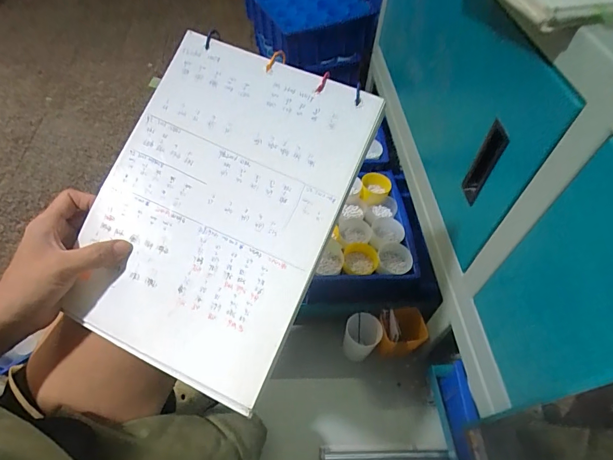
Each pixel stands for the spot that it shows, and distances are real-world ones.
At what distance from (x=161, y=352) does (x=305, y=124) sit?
236 mm

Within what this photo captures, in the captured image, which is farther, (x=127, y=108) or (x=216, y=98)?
(x=127, y=108)

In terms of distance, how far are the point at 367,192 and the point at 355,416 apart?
1.401 feet

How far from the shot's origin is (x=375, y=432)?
2.250 feet

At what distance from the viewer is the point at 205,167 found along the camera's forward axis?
13.38 inches

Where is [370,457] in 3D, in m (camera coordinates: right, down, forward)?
(0.104, 0.376, 0.647)

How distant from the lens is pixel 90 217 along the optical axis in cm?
33.0

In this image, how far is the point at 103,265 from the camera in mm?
309

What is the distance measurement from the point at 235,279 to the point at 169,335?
0.073 m

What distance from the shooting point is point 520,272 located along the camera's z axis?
45.8 cm

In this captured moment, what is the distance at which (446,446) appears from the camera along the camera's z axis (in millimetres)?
669

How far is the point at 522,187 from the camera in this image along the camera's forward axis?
1.461ft

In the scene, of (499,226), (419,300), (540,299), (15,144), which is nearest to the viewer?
(540,299)

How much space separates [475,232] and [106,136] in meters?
1.744

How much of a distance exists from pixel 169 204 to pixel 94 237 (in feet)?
0.243

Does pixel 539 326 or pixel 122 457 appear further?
pixel 539 326

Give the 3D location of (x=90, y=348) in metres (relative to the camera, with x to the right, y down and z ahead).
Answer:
(-0.199, 0.109, 0.335)

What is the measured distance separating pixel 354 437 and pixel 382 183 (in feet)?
1.591

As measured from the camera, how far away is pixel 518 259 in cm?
45.9

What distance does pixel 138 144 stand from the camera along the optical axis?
1.115 feet

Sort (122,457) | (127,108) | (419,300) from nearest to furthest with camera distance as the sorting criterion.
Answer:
(122,457) < (419,300) < (127,108)

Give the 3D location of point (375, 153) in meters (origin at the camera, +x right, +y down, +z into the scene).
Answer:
(0.157, -0.179, 0.910)

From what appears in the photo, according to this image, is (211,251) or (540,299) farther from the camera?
(540,299)
